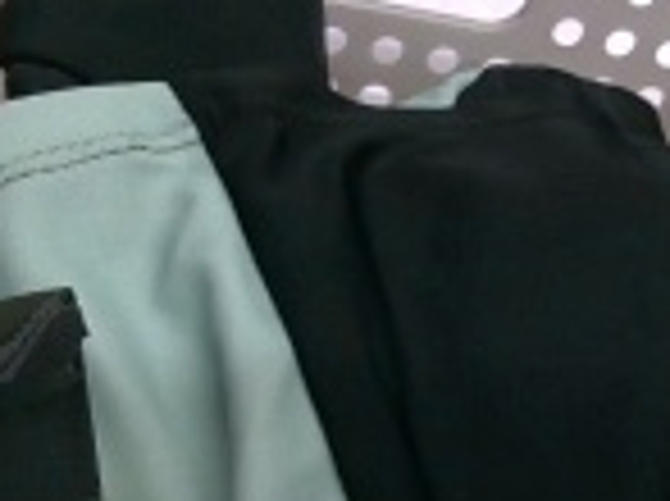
Q: How far does point x=526, y=380 lie from the point of view of this shot?
A. 314 millimetres B. 31 millimetres C. 145 millimetres D. 67 millimetres
A: C
Q: camera to the black cloth near x=613, y=448 distance pls
A. 73 millimetres B. 140 millimetres C. 38 millimetres D. 20 millimetres
A: B
Q: From this vantage point, how far off is point x=558, y=284?
A. 153 millimetres B. 107 millimetres
A: A
Q: dist point x=325, y=125 to the black cloth near x=613, y=448?
A. 105 millimetres B. 71 millimetres
A: B
